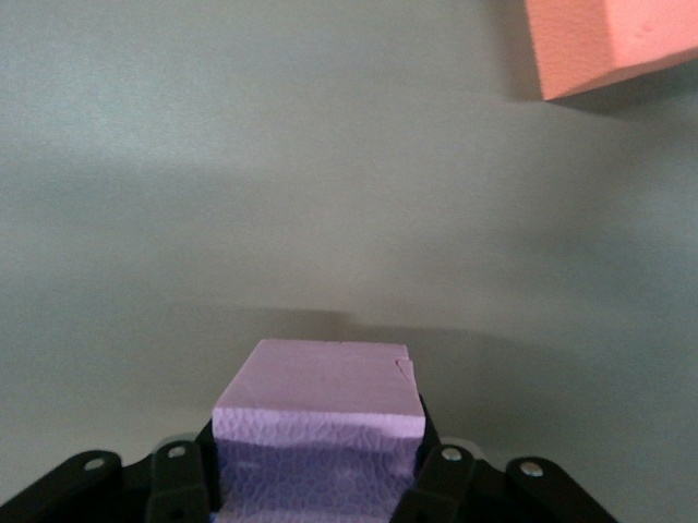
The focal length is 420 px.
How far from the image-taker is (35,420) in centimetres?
25.0

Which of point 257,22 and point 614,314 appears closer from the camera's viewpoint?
point 257,22

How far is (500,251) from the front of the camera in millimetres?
227

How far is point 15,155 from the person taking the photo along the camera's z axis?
221 mm

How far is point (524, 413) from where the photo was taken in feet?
0.801

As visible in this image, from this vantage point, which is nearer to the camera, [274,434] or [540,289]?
[274,434]

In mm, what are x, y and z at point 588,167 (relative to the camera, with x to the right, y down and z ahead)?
(122, -51, 217)

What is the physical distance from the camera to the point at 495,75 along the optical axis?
0.688 feet

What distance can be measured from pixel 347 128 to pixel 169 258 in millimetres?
119

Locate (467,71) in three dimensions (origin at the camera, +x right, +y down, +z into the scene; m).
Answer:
(0.057, -0.097, 0.210)

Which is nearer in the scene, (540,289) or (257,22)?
(257,22)

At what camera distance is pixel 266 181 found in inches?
8.72

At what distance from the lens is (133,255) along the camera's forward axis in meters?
0.230

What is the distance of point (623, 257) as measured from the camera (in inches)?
8.90

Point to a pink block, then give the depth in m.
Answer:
(316, 425), 0.115 m

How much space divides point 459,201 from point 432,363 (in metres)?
0.092

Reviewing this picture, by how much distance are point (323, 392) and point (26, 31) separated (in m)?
0.233

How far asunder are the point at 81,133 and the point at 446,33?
193 mm
